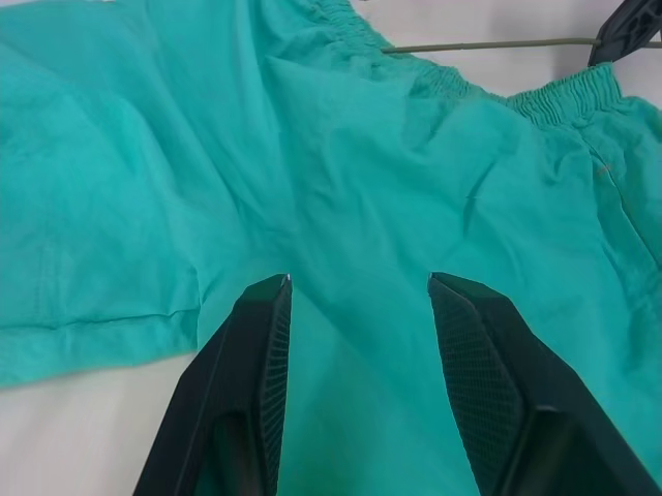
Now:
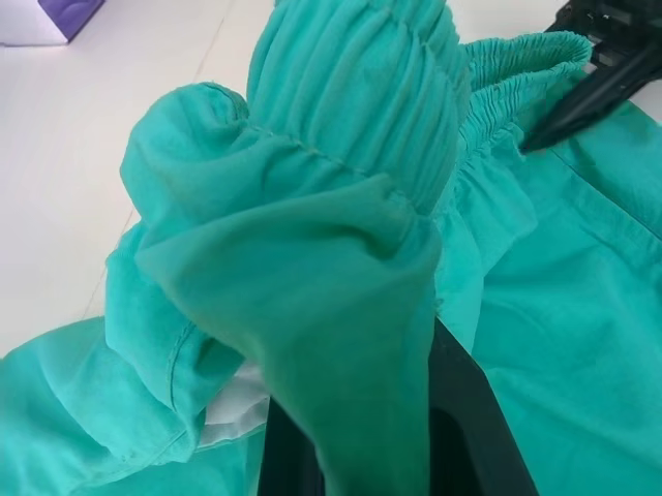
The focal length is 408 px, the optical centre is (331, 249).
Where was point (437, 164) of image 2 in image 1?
moved
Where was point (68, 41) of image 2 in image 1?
out of view
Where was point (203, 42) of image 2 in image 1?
out of view
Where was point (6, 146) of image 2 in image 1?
out of view
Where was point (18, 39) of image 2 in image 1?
out of view
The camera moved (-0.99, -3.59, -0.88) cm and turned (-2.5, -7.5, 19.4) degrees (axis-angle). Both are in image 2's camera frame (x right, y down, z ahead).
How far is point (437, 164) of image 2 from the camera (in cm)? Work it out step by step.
In image 1: it moved, so can't triangulate
Estimated depth: about 7.2 cm
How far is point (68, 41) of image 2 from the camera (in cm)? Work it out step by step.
In image 1: out of view, so can't triangulate
Estimated depth: about 42.5 cm
